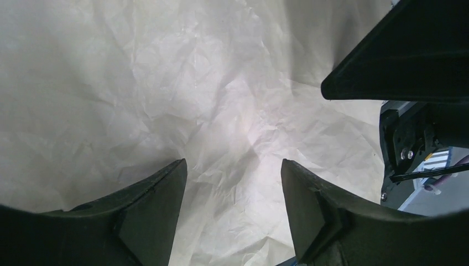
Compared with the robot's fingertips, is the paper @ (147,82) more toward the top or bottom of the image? top
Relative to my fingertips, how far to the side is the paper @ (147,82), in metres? left: 0.048 m
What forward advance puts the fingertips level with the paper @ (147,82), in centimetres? 2.7 cm
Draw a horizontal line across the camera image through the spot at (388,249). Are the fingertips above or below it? above
